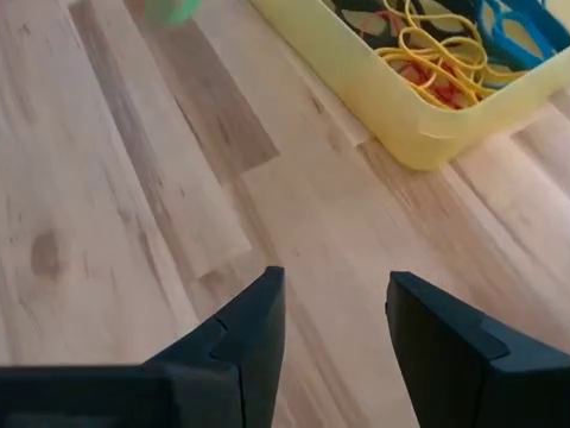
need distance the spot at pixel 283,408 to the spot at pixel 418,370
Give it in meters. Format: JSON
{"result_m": 0.125}

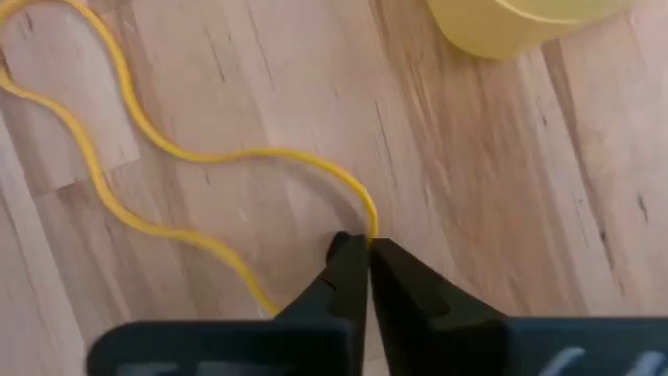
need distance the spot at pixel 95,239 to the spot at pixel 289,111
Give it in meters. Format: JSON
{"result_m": 0.068}

